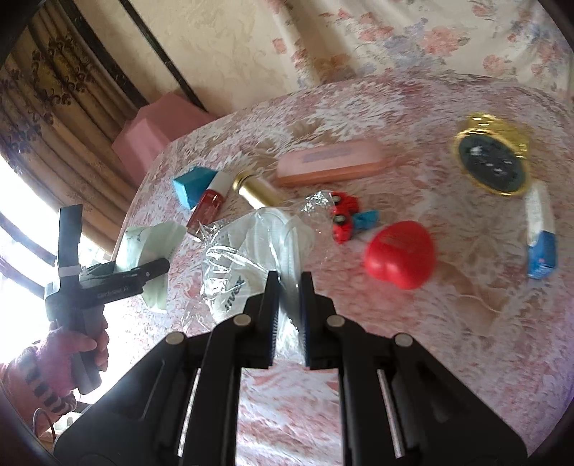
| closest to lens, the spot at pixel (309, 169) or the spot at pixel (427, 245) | The spot at pixel (427, 245). |
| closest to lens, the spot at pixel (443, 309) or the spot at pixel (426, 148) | The spot at pixel (443, 309). |
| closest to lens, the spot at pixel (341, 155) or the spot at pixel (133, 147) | The spot at pixel (341, 155). |
